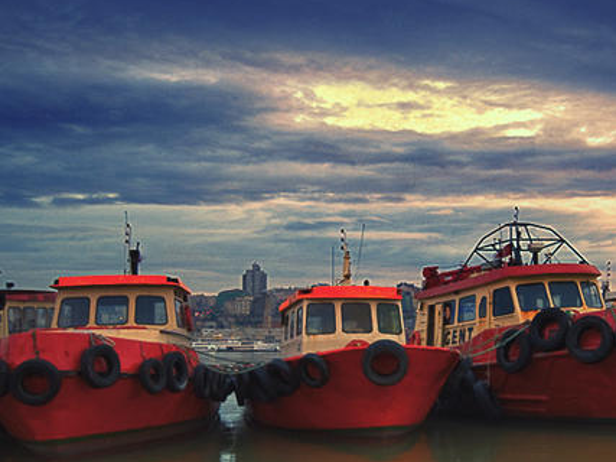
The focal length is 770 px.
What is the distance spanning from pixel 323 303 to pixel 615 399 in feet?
19.3

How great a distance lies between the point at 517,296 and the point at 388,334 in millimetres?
3157

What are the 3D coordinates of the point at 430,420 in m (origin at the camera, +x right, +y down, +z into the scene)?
(2.84, 4.42, 17.46)

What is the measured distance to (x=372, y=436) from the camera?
12815 mm

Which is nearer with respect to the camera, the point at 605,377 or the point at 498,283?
the point at 605,377

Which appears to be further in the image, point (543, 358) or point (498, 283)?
point (498, 283)

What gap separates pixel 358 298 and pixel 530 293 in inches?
153

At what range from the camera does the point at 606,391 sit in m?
13.5

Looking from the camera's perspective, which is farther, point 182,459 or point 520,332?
point 520,332

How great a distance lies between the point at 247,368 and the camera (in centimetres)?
1530

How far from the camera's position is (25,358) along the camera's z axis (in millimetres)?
11221

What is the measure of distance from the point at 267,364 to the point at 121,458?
2.91 metres

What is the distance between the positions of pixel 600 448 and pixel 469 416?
5.96 metres

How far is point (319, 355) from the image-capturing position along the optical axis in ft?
41.9

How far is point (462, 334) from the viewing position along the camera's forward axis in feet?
59.2

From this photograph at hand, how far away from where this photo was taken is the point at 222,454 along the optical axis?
43.1 ft

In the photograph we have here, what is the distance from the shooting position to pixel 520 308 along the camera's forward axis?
630 inches

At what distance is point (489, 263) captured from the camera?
19693 mm

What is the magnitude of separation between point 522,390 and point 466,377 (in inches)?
57.8

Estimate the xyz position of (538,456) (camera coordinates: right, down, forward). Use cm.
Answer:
(348, 343, 1110)

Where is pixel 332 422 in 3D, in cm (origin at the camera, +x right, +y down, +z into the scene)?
(43, 328, 1310)
